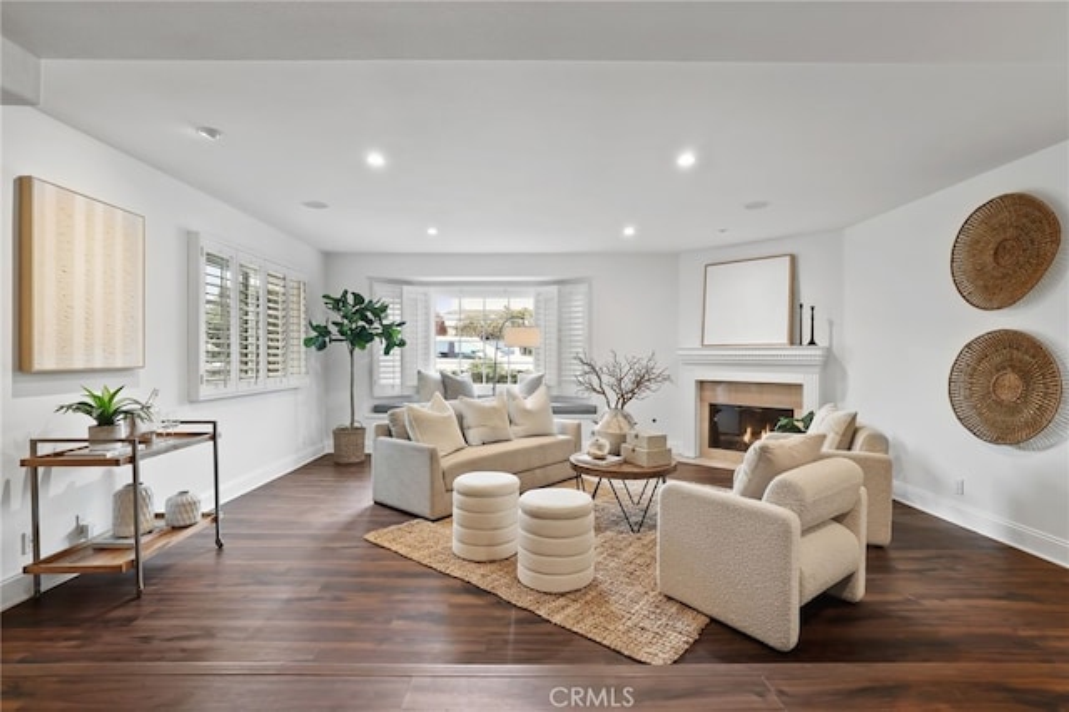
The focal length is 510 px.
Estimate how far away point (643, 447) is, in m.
3.504
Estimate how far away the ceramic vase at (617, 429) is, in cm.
376.0
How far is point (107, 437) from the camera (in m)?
2.717
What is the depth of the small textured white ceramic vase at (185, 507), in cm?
307.5
